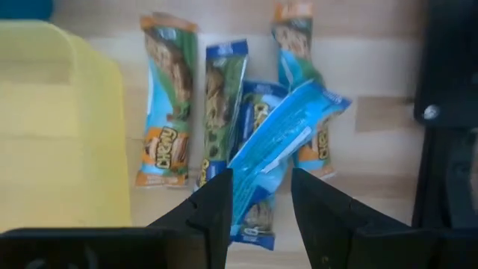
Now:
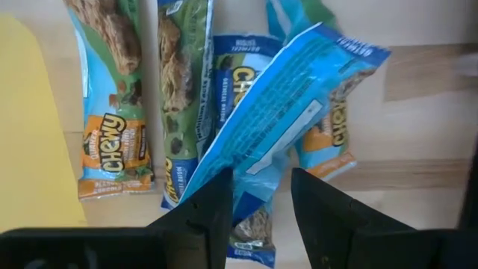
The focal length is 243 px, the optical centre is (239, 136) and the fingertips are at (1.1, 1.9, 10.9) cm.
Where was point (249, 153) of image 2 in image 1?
[264, 158]
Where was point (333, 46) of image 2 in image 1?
[319, 95]
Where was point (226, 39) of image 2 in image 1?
[250, 84]
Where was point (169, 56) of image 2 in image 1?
[213, 92]
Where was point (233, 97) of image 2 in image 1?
[253, 121]
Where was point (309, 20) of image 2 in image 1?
[305, 77]
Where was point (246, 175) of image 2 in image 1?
[260, 173]
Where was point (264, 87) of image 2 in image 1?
[276, 117]
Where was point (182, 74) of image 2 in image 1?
[222, 104]
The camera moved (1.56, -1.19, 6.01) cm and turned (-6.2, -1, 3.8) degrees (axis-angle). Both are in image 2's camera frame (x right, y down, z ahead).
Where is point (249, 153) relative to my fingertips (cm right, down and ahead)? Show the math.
In image 1: (264, 158)
Lens distortion: small
Corrected for the turn = (264, 158) rotated by (6.2, 1, -3.8) degrees = (269, 130)
Parallax in y = 130 - 153 = -23 px
Pixels from centre = 130 - 136 = -6 px
Depth = (focal length * move down - pixels from centre * move ahead) / parallax = (243 * (-1.19) - (-6) * 6.01) / (-23) = (-289.17 - (-36.06)) / (-23) = -253.11 / (-23) = 11.0 cm
Right of the camera = (x - centre x) * depth / focal length = (249 - 239) * 11.0 / 243 = 0.5 cm
Down from the camera = (y - centre y) * depth / focal length = (153 - 136) * 11.0 / 243 = 0.8 cm
Offset = (right, down, depth) - fingertips = (0.5, 0.8, 11.0) - (1.1, 1.9, 10.9) = (-0.6, -1.1, 0.1) cm
If I closed now, would that point be between the fingertips? yes
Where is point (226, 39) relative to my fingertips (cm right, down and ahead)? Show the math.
In image 1: (250, 84)
Lens distortion: small
Corrected for the turn = (250, 84) rotated by (6.2, 1, -3.8) degrees = (250, 55)
Parallax in x = 250 - 226 = 24 px
Pixels from centre = 250 - 239 = 11 px
Depth = (focal length * move right - pixels from centre * move ahead) / parallax = (243 * 1.56 - 11 * 6.01) / 24 = (379.08 - 66.11) / 24 = 312.97 / 24 = 13.0 cm
Right of the camera = (x - centre x) * depth / focal length = (226 - 239) * 13.0 / 243 = -0.7 cm
Down from the camera = (y - centre y) * depth / focal length = (39 - 136) * 13.0 / 243 = -5.2 cm
Offset = (right, down, depth) - fingertips = (-0.7, -5.2, 13.0) - (1.1, 1.9, 10.9) = (-1.8, -7.1, 2.1) cm
If I closed now, would that point be between the fingertips? no
